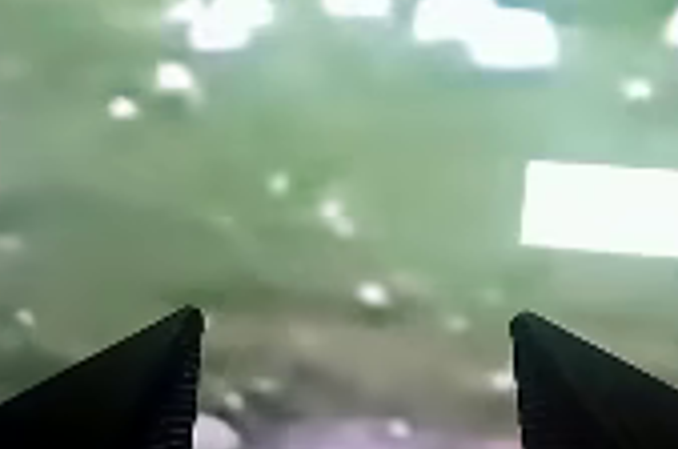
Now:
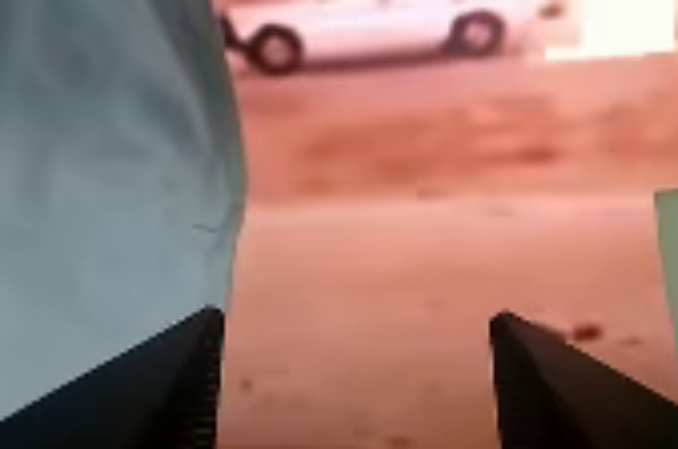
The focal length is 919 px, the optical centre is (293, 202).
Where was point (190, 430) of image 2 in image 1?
on the gripper
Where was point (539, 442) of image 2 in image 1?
on the gripper
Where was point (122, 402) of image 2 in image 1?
on the gripper
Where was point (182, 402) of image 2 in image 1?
on the gripper
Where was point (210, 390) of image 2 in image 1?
on the gripper
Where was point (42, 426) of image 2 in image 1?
on the gripper
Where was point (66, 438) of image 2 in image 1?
on the gripper
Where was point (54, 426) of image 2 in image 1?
on the gripper
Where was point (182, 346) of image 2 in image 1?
on the gripper
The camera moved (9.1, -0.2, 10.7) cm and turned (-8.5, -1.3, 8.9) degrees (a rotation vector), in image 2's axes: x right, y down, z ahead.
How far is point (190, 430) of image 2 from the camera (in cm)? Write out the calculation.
In image 1: it moves with the camera, so can't triangulate
Estimated depth ≈ 14.7 cm
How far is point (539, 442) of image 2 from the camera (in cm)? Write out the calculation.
In image 1: it moves with the camera, so can't triangulate
Estimated depth ≈ 14.3 cm
